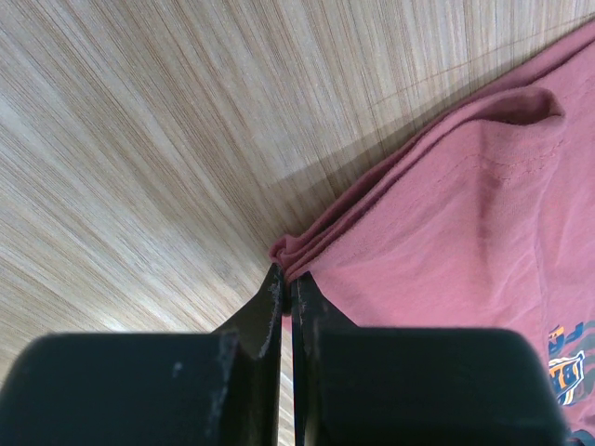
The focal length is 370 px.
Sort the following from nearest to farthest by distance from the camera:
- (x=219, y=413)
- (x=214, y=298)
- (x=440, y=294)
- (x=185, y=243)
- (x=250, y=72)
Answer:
(x=219, y=413) < (x=250, y=72) < (x=185, y=243) < (x=214, y=298) < (x=440, y=294)

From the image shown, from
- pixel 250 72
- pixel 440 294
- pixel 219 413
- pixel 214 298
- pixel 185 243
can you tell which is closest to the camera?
pixel 219 413

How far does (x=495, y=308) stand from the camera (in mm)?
225

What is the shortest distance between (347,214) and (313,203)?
14mm

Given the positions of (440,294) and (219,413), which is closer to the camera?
(219,413)

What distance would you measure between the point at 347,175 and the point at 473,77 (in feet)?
0.19

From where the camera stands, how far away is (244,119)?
116 mm

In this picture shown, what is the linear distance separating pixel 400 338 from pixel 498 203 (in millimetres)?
156

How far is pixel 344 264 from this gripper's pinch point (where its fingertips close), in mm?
25

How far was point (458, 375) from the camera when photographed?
32 mm

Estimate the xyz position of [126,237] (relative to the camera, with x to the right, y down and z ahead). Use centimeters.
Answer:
(-6.0, 0.4, 12.8)

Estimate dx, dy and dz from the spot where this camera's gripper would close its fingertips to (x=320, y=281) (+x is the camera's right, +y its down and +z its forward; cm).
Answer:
(1.3, 0.6, 1.0)

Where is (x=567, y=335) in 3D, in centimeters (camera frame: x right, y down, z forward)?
(22.5, 9.3, 30.2)

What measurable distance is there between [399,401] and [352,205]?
119 mm

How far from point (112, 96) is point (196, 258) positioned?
0.07 meters

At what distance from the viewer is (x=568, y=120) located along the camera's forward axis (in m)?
0.16

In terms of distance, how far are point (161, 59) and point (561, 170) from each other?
7.19 inches

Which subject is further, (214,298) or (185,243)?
(214,298)

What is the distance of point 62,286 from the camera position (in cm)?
13.1

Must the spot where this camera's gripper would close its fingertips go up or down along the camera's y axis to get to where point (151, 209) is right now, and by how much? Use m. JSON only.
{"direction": "up", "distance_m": 0.024}

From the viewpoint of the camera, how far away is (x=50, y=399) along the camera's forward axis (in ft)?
0.10

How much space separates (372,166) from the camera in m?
0.14

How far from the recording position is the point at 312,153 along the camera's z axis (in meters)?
0.13

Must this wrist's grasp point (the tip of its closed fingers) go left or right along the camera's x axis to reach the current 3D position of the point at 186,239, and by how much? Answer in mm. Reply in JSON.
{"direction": "left", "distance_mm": 38}

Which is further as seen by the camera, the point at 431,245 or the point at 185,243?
the point at 431,245

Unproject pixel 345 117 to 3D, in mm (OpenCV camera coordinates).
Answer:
(16, -37, 126)

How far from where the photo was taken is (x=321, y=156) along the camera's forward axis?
13.3cm
